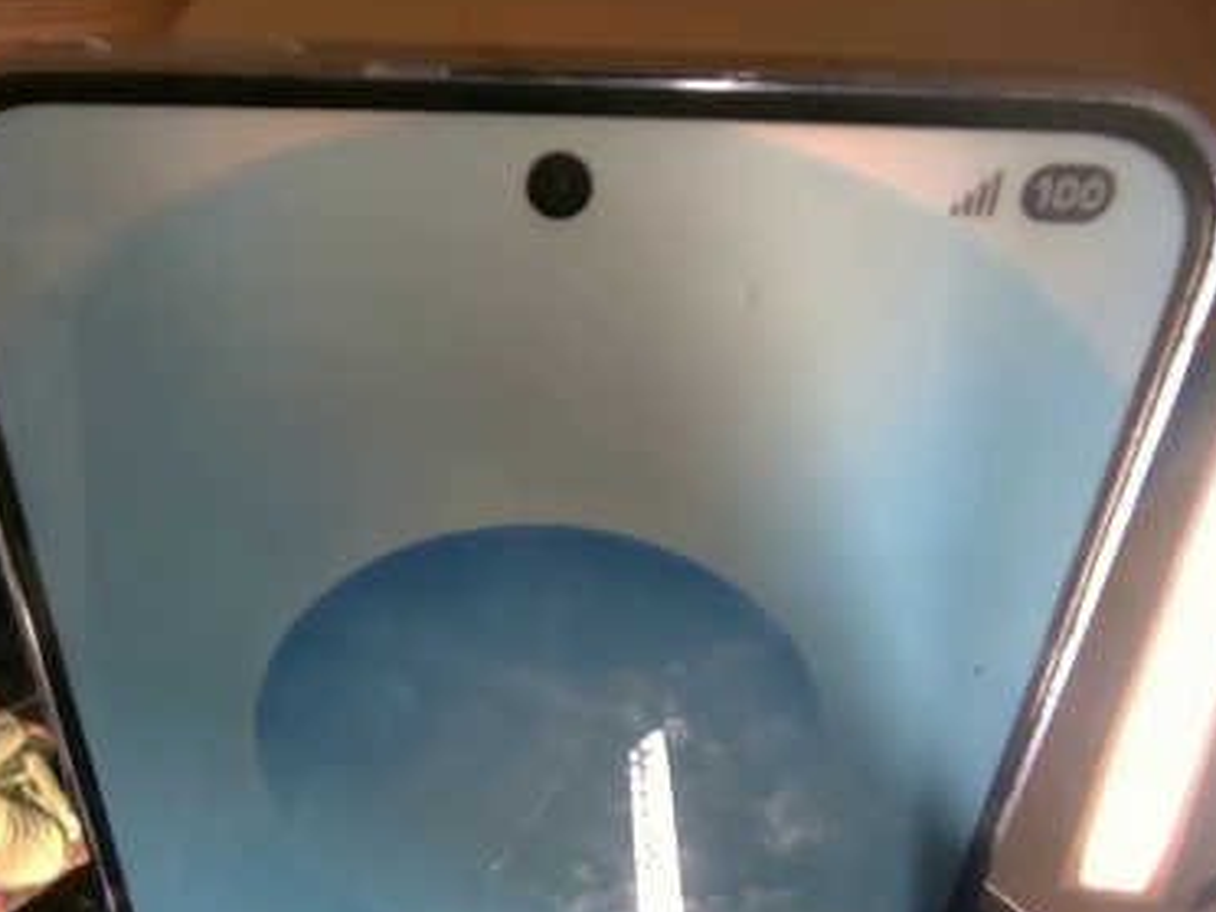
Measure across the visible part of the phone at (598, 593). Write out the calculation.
True size ~ 7.0 cm
Edges: (14, 593), (1093, 593)
Size in the image = 1093 - 14 = 1079 px
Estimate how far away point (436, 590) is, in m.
0.07
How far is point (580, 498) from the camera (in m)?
0.06
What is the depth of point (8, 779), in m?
1.70
